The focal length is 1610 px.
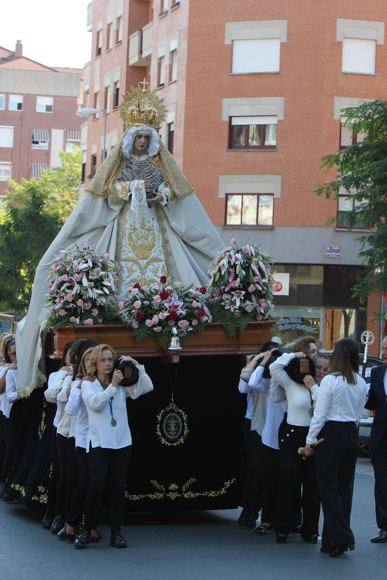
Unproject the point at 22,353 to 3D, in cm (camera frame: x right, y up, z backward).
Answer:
(-173, -64, -1627)

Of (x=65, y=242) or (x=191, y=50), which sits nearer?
(x=65, y=242)

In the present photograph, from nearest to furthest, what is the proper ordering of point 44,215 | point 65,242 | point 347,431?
point 347,431
point 65,242
point 44,215

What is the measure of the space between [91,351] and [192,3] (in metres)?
43.4

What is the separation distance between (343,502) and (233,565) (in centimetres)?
130

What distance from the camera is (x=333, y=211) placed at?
5249 centimetres

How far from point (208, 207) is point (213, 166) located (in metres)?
1.46

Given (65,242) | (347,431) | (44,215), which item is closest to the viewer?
(347,431)

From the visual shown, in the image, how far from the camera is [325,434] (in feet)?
42.9

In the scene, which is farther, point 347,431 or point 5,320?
point 5,320

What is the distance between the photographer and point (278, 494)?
1389 centimetres

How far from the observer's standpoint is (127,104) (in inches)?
690

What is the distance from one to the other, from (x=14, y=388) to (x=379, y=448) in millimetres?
4882

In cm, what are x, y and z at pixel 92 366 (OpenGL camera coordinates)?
(-84, -64, -1338)

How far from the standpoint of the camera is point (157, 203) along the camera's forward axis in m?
17.5

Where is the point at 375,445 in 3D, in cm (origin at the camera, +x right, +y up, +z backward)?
(166, -141, -1465)

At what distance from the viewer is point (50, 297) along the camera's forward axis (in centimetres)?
1522

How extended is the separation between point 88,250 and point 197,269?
220 centimetres

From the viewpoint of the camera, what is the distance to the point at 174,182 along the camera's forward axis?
1746 cm

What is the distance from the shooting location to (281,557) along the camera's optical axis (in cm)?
1299

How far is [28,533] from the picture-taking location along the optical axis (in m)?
14.5

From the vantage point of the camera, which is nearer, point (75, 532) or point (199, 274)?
point (75, 532)

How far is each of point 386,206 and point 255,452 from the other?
20126 millimetres
